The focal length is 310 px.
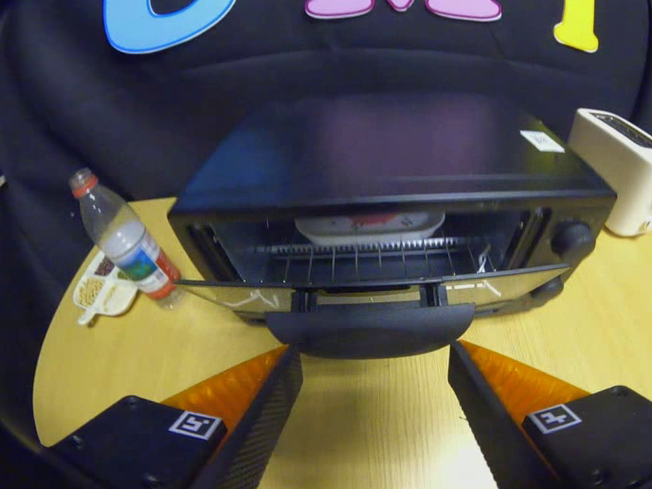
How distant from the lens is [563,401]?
65mm

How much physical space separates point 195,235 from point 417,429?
0.22 m

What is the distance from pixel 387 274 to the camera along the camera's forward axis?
0.875 feet

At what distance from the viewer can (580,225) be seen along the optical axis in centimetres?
14.2

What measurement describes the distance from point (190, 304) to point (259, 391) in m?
0.25

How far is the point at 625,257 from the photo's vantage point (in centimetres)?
22.9

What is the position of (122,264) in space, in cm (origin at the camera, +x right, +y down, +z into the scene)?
(-18.8, 2.6, 23.1)

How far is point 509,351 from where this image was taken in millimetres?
207

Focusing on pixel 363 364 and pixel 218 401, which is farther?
pixel 363 364

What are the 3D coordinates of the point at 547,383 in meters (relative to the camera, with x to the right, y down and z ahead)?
(0.079, 0.064, 0.080)

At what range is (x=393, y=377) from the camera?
21.6cm

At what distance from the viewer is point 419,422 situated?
18.2 centimetres

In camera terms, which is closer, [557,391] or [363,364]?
[557,391]

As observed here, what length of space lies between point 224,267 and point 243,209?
0.07 meters

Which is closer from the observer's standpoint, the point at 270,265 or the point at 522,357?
the point at 522,357

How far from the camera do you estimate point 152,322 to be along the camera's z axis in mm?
299

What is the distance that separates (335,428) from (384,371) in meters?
0.07
